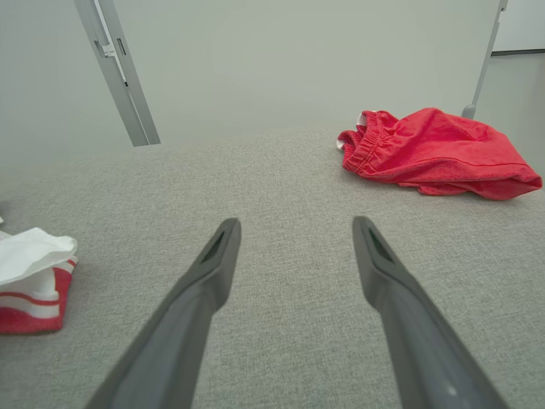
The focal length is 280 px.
| camera-nearest of point (195, 340) and point (164, 274) | Point (195, 340). |
| spatial distance point (209, 100) to point (17, 191) | 493 millimetres. |
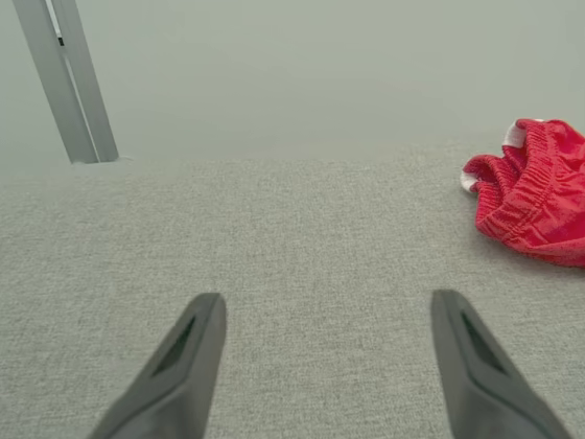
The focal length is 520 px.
| camera-nearest of point (36, 423) and point (195, 96) | Point (36, 423). |
| spatial distance point (466, 225) to point (117, 364) | 214 millimetres. |
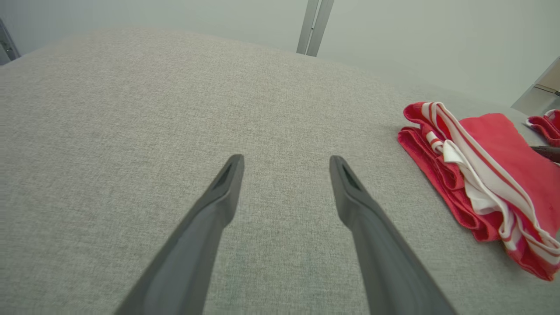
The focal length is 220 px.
| camera-nearest of point (337, 232) and point (505, 128) | Point (337, 232). |
| spatial distance point (91, 69) to point (145, 33) | 154 millimetres. |
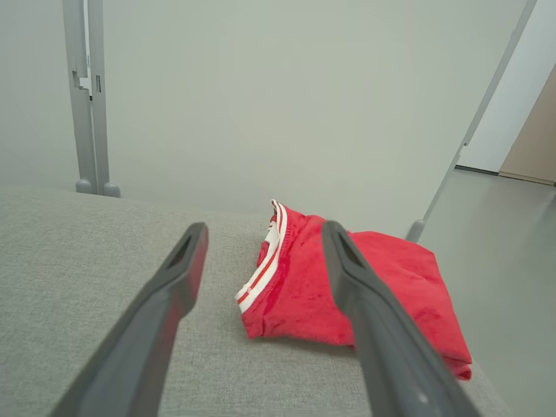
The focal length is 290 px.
| camera-nearest of point (381, 324) and point (329, 170) | Point (381, 324). |
| spatial distance point (357, 258) to point (341, 146) | 747 millimetres. |
